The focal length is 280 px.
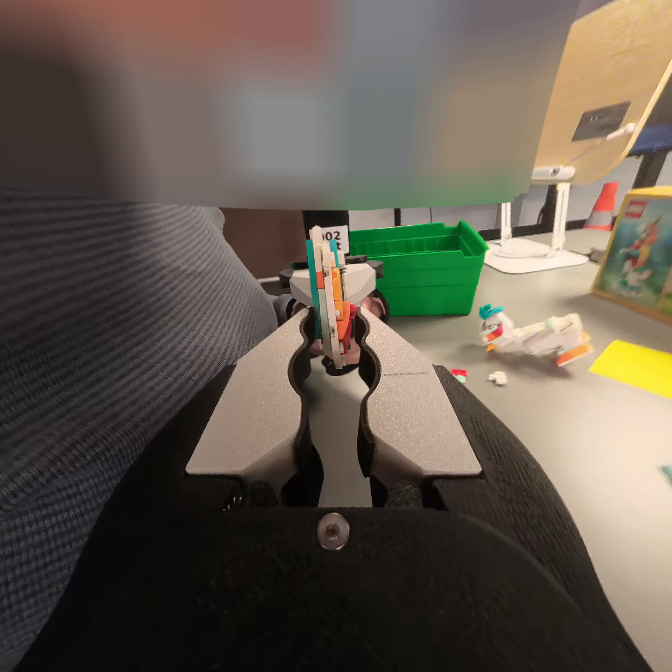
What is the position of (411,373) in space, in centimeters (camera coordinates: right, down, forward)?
(2.5, 1.2, 9.2)

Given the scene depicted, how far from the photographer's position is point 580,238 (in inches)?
26.62

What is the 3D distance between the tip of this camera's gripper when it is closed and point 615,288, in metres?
0.472

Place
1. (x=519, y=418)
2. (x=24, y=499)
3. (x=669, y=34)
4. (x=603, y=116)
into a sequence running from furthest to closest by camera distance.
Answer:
(x=603, y=116) > (x=669, y=34) > (x=519, y=418) > (x=24, y=499)

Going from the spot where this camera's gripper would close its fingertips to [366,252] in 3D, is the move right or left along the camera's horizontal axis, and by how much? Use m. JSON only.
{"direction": "right", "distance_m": 0.065}

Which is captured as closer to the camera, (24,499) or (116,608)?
(116,608)

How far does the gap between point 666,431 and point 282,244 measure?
2.849 metres

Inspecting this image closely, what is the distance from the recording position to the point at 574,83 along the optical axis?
1.526ft

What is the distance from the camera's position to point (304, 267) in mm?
257

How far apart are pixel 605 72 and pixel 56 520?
74.7 cm

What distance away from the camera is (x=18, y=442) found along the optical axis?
0.274 feet

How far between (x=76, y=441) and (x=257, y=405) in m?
0.069

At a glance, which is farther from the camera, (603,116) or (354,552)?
(603,116)

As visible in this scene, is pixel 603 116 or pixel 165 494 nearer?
pixel 165 494

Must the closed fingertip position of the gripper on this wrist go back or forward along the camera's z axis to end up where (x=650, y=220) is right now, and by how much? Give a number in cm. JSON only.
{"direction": "forward", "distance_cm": 19.3}

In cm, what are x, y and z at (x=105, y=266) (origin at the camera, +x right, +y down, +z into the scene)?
(-9.4, -2.8, 11.4)

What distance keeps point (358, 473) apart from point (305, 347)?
0.170 meters

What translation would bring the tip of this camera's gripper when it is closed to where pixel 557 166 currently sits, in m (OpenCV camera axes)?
(0.381, -0.279, 0.332)

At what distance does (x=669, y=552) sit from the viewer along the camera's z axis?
164 millimetres

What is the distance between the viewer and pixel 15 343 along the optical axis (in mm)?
84

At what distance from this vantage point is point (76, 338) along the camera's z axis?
0.100 m

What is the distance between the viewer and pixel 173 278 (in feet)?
0.493

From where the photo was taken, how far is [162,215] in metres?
0.173

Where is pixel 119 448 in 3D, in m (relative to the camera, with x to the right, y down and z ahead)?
(-0.081, 0.042, 0.106)

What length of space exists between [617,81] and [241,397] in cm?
66.4

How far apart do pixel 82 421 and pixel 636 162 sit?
11.269 ft

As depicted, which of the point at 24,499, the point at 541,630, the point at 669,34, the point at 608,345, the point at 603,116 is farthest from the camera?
the point at 603,116
